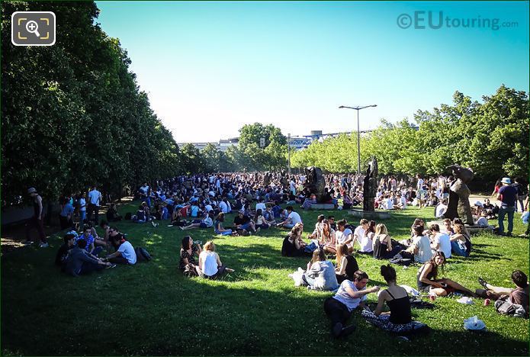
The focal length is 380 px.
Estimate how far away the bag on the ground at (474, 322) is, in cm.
610.9
